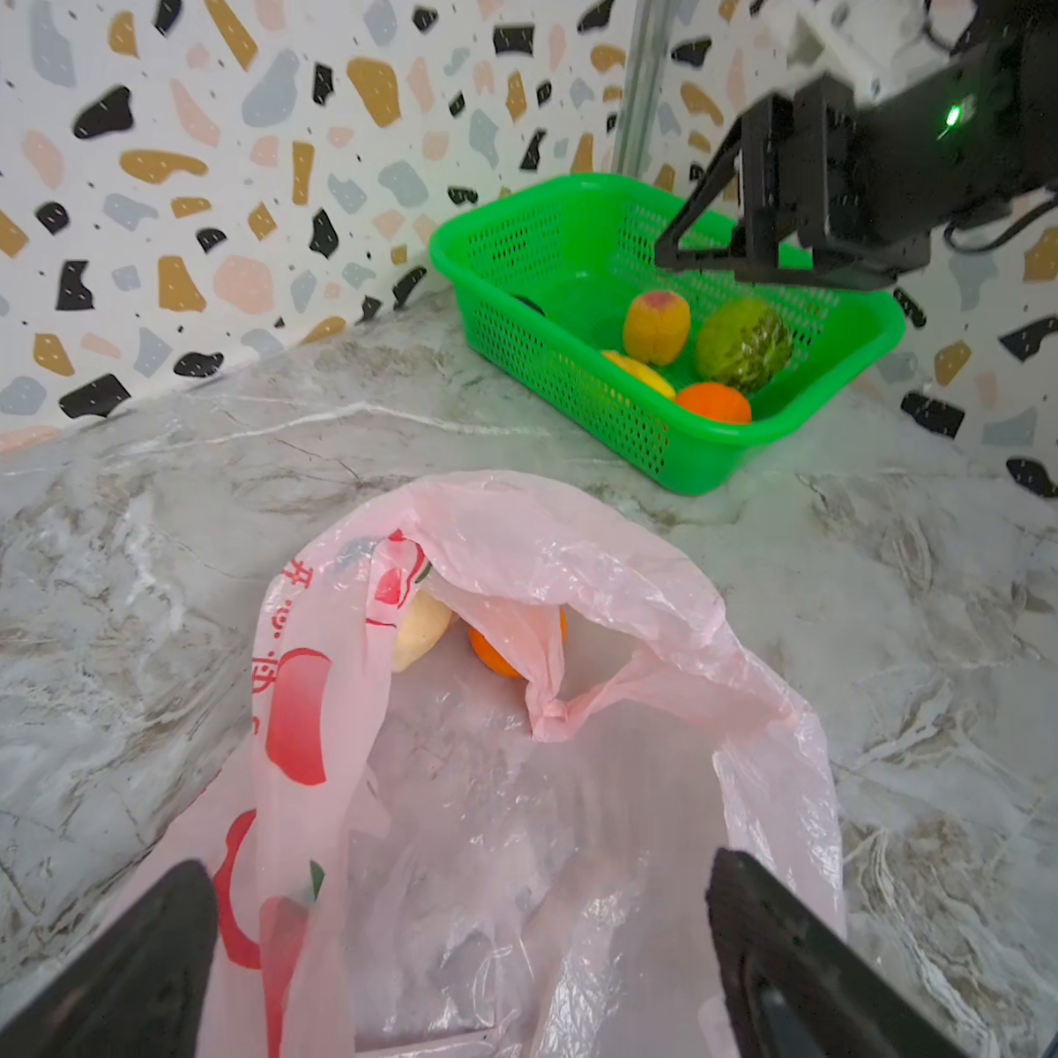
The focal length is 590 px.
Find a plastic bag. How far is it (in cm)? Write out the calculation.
Pixel: (526, 938)
Opposite edges: (223, 768), (826, 759)
Size in the image = √((826 - 223)² + (768 - 759)²) = 603 px
Actual size ≈ 32.0 cm
Depth = focal length × actual size / size in the image = 590 × 32.0 / 603 = 31.3 cm
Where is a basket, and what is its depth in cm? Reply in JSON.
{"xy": [556, 244], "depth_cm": 66.0}
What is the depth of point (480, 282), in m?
0.508
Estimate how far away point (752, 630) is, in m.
0.418
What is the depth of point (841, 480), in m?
0.506
